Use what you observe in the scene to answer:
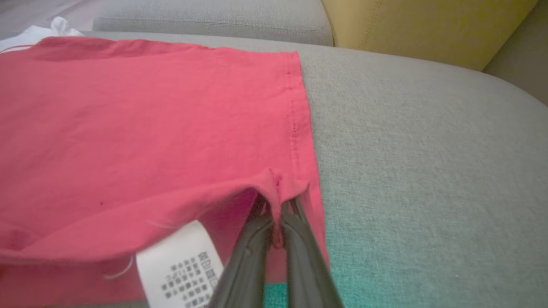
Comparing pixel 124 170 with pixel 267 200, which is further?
pixel 124 170

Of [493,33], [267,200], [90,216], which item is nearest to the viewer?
[267,200]

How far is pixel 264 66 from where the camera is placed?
22.1 cm

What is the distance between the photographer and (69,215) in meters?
0.11

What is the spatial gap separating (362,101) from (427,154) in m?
0.08

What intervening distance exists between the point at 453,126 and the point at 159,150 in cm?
25.6

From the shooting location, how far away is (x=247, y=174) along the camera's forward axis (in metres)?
0.14

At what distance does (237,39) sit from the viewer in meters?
0.29

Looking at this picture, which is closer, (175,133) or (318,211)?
(318,211)

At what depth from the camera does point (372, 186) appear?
0.14 metres

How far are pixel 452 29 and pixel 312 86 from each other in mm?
370

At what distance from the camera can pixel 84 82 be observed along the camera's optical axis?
0.18 m

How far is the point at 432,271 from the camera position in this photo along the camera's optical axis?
0.384 feet

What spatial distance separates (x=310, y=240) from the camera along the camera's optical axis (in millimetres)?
70

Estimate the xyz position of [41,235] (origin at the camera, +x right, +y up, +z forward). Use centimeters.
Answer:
(-12.2, -3.4, 10.4)

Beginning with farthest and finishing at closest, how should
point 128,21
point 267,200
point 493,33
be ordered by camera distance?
point 128,21 > point 493,33 > point 267,200

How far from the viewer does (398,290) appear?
11.1 centimetres

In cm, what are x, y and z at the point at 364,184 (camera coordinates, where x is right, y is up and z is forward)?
(6.2, -0.9, 14.5)

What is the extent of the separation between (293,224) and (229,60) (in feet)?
0.68

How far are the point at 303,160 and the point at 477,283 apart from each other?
12.4 cm

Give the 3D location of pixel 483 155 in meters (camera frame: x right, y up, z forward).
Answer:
(0.183, 0.014, 0.177)

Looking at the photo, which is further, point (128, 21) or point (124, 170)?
point (128, 21)

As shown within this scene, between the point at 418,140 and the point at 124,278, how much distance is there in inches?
8.77
